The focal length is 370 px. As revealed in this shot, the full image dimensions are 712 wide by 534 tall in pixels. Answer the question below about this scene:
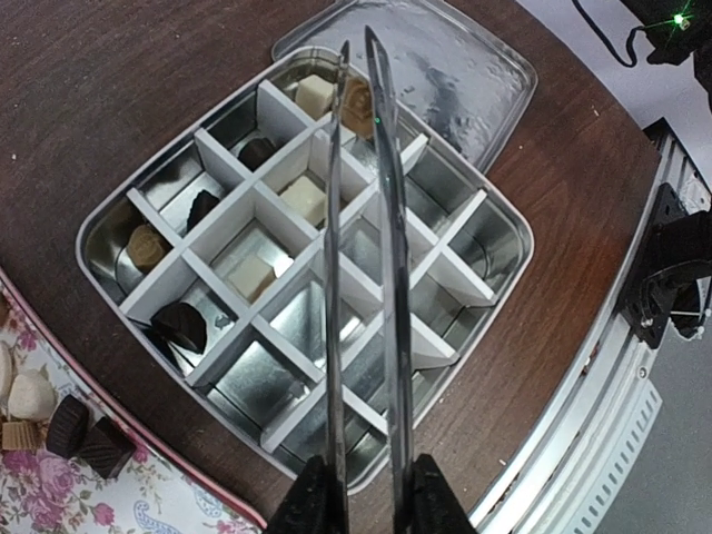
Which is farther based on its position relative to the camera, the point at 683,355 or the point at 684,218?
the point at 683,355

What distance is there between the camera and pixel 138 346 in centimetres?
18.8

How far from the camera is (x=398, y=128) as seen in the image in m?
0.206

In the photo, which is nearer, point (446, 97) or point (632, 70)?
point (446, 97)

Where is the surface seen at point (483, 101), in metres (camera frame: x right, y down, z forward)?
(0.099, -0.147, 0.280)

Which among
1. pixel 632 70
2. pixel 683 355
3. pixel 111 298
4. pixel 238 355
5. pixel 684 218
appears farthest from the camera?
pixel 632 70

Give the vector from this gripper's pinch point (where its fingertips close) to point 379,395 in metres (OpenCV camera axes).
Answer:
(0.007, 0.017, 0.122)

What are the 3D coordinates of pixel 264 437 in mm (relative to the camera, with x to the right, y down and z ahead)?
(-48, 75, 161)

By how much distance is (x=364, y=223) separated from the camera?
22.8 cm

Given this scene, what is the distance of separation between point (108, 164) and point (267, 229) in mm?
125

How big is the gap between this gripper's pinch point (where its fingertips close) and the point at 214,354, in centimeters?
9.3

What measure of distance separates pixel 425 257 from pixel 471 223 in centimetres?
6.2

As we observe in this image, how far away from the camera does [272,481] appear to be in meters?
0.191

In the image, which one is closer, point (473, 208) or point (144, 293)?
point (144, 293)

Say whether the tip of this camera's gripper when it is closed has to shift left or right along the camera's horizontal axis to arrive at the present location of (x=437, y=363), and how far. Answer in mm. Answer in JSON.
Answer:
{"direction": "right", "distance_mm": 36}

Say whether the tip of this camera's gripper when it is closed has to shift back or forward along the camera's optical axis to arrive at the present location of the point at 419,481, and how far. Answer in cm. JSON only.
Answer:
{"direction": "back", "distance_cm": 2.1}

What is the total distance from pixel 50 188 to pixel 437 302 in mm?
275

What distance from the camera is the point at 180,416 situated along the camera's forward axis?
7.35 inches

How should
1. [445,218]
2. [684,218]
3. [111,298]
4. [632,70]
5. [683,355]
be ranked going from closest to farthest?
[111,298], [445,218], [684,218], [683,355], [632,70]

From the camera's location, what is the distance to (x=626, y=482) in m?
0.245

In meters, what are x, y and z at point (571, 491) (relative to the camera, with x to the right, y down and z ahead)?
(0.162, 0.168, 0.232)

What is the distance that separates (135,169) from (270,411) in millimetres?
176

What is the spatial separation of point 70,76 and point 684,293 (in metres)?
0.611

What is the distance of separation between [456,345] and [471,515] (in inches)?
5.04

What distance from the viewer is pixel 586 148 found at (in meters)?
0.312

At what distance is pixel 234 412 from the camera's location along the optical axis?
0.191 meters

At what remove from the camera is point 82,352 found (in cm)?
17.8
